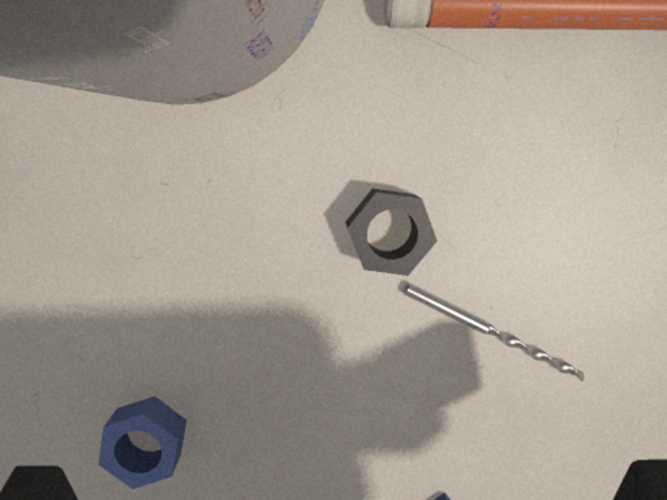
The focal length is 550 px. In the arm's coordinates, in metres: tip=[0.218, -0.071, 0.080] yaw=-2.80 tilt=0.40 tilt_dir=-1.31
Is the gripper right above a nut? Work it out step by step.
Nut: pixel (401, 254)
Spot straight below the gripper: (337, 386)
Gap right in the picture ≈ 0.017 m
Gap up in the picture ≈ 0.040 m
Picture right, in the arm's axes = (cos(yaw), sin(yaw)) = (cos(-2.80), sin(-2.80)) = (-0.942, -0.335)
Picture up, in the arm's axes = (-sin(yaw), cos(yaw)) = (0.335, -0.942)
Move = gap right × picture right + gap up × picture up = 0.017 × (-0.942, -0.335) + 0.040 × (0.335, -0.942) = (-0.003, -0.043) m
Target = tip + move = (0.218, -0.071) + (-0.003, -0.043) = (0.215, -0.114) m
Length of the move = √((-0.003)² + (-0.043)²) = 0.043 m
Lined up (within 0.02 m)? 0.043 ≥ 0.02, so no
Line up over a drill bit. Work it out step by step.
Drill bit: pixel (486, 328)
Spot straight below the gripper: (337, 386)
Gap right in the picture ≈ 0.040 m
Gap up in the picture ≈ 0.018 m
Picture right, in the arm's axes = (cos(yaw), sin(yaw)) = (cos(-2.80), sin(-2.80)) = (-0.942, -0.335)
Picture up, in the arm's axes = (-sin(yaw), cos(yaw)) = (0.335, -0.942)
Move = gap right × picture right + gap up × picture up = 0.040 × (-0.942, -0.335) + 0.018 × (0.335, -0.942) = (-0.032, -0.030) m
Target = tip + move = (0.218, -0.071) + (-0.032, -0.030) = (0.186, -0.101) m
Length of the move = √((-0.032)² + (-0.030)²) = 0.044 m
Lined up before the move (within 0.02 m)? 0.044 ≥ 0.02, so no
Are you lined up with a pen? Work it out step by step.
Pen: pixel (528, 14)
Spot straight below the gripper: (337, 386)
Gap right in the picture ≈ 0.044 m
Gap up in the picture ≈ 0.095 m
Picture right, in the arm's axes = (cos(yaw), sin(yaw)) = (cos(-2.80), sin(-2.80)) = (-0.942, -0.335)
Picture up, in the arm's axes = (-sin(yaw), cos(yaw)) = (0.335, -0.942)
Move = gap right × picture right + gap up × picture up = 0.044 × (-0.942, -0.335) + 0.095 × (0.335, -0.942) = (-0.010, -0.104) m
Target = tip + move = (0.218, -0.071) + (-0.010, -0.104) = (0.208, -0.175) m
Length of the move = √((-0.010)² + (-0.104)²) = 0.104 m
Lined up (within 0.02 m)? 0.104 ≥ 0.02, so no
